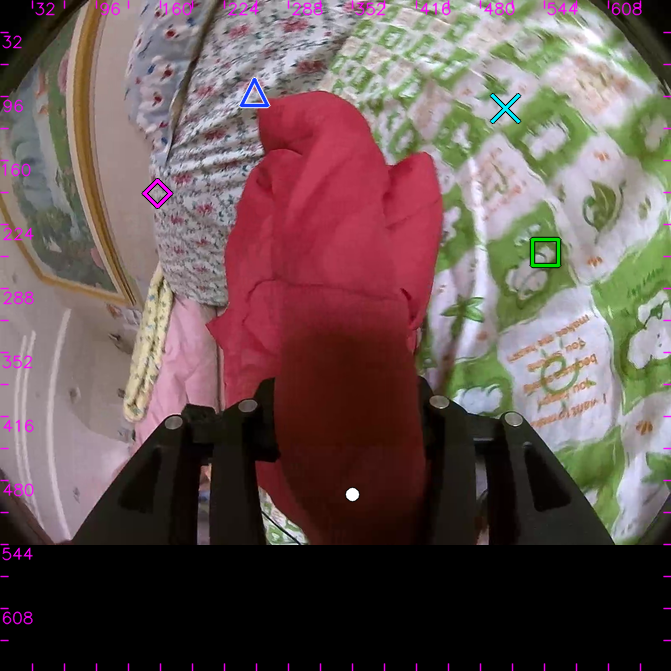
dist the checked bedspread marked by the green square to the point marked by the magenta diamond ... 0.75 m.
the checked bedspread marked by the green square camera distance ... 0.07 m.
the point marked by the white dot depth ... 0.06 m.
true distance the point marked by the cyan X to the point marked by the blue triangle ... 0.45 m.
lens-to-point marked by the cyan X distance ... 0.09 m.
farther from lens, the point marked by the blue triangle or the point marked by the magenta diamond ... The point marked by the magenta diamond.
